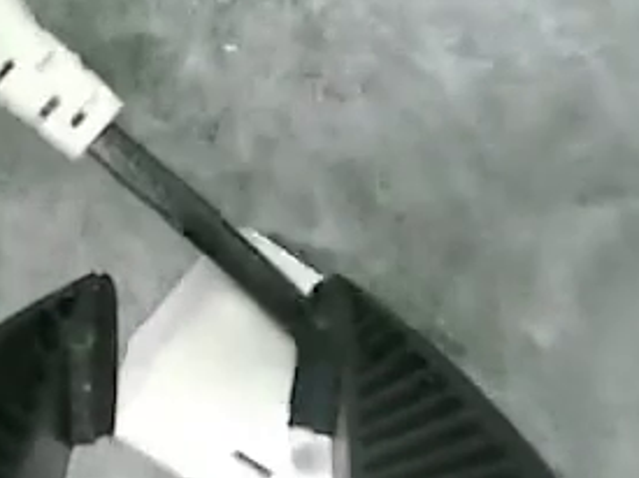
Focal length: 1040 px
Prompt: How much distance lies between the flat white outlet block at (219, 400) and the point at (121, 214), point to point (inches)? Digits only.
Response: 1.3

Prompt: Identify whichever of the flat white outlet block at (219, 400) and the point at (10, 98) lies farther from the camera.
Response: flat white outlet block at (219, 400)

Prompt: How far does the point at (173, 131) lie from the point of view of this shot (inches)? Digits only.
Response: 5.6

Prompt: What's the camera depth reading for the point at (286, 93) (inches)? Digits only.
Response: 5.6

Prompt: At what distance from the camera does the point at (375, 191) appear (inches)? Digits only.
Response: 5.9

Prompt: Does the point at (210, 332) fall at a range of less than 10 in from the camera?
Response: yes

